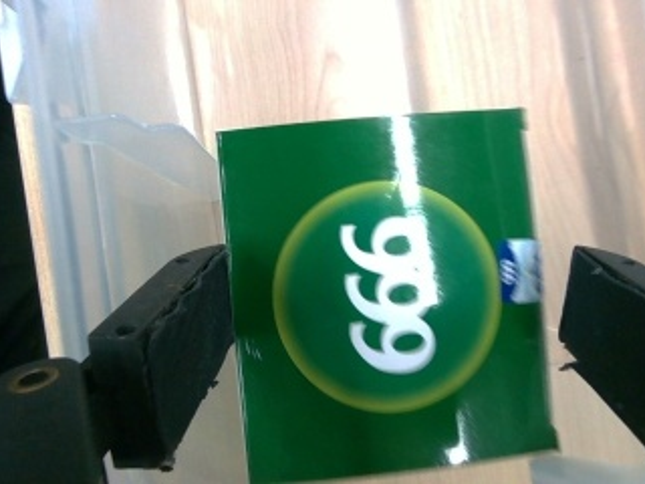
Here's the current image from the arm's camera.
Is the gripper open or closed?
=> The gripper is open, with its two black fingers spread apart.
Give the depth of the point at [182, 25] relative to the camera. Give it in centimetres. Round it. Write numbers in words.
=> nineteen centimetres
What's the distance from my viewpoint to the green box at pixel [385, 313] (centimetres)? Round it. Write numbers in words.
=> ten centimetres
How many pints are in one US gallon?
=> Eight pints.
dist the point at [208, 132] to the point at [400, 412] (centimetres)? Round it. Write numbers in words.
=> fourteen centimetres
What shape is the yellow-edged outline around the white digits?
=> A circle.
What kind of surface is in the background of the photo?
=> It is a light surface with a wood-grain look.
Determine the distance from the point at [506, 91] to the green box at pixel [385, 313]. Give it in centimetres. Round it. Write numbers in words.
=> fourteen centimetres
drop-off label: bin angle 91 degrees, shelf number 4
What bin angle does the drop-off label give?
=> The label gives a bin angle of 91 degrees.
